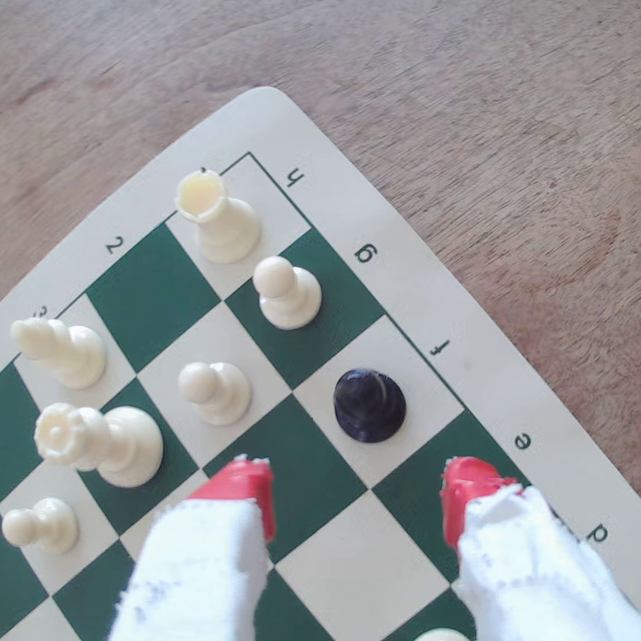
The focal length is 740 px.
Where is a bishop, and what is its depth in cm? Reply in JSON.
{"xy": [369, 404], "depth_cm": 20.6}
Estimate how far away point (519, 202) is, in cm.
23.2
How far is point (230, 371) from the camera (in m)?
0.219
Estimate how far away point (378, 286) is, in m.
0.229
